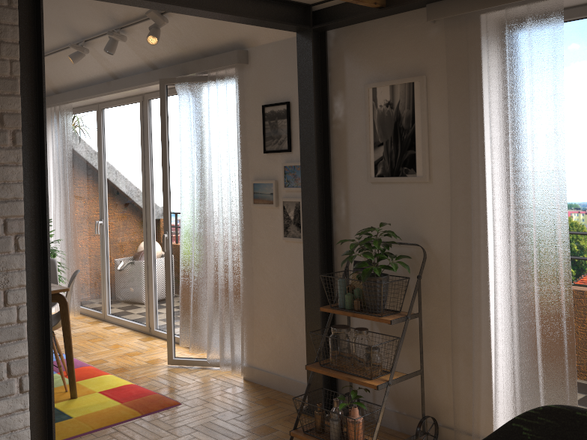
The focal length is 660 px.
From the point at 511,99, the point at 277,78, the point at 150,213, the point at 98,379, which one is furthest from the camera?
the point at 150,213

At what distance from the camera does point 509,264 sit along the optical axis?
3.33 metres

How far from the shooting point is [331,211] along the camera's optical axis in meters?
4.10

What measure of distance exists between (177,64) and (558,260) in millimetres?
3193

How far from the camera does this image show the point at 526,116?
3.19 meters

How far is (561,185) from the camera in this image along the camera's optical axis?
3085mm

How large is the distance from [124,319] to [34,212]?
3.88 meters

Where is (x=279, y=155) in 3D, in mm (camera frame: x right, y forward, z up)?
(-94, 4462, 438)

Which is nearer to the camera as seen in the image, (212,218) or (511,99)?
(511,99)

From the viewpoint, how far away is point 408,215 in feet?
12.3

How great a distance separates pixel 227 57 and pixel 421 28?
1582 mm

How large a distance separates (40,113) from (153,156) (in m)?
3.23

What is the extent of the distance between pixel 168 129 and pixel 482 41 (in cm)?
263

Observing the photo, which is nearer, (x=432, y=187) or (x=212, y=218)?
(x=432, y=187)

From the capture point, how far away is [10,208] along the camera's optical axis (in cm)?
262

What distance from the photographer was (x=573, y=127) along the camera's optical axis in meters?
3.29

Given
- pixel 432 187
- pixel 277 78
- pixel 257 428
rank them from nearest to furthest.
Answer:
pixel 432 187
pixel 257 428
pixel 277 78

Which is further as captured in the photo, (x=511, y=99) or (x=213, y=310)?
(x=213, y=310)

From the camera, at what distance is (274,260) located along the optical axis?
15.0 ft

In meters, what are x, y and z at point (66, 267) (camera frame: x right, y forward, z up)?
(-2.36, 6.84, -0.49)

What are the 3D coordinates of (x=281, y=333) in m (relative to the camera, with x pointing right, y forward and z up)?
(-0.08, 4.58, -0.77)

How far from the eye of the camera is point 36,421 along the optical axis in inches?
114

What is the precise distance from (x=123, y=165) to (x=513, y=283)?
4286 mm
